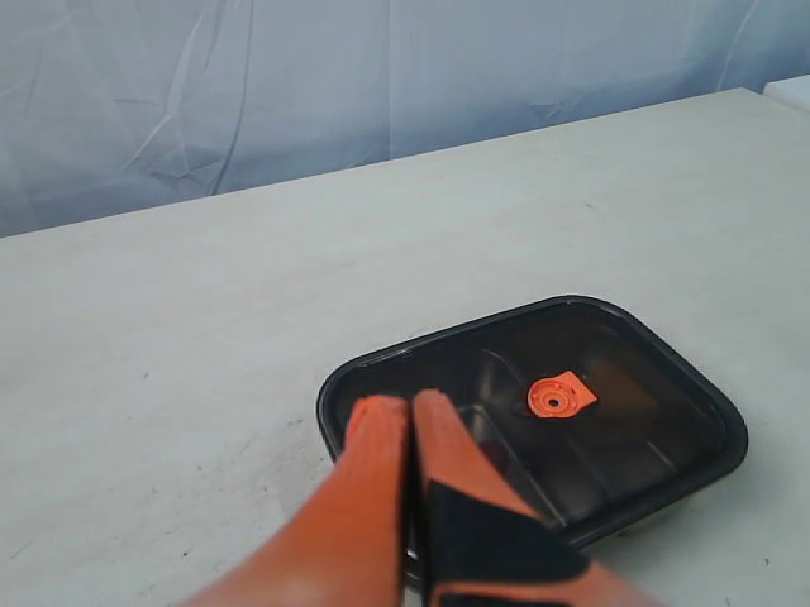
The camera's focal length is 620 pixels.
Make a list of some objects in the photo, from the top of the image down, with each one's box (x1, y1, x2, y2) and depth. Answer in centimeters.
1. translucent plastic sheet: [0, 0, 810, 235]; 59.2 cm
2. black plastic tray: [316, 296, 748, 546]; 39.2 cm
3. orange plastic part: [528, 371, 597, 419]; 35.5 cm

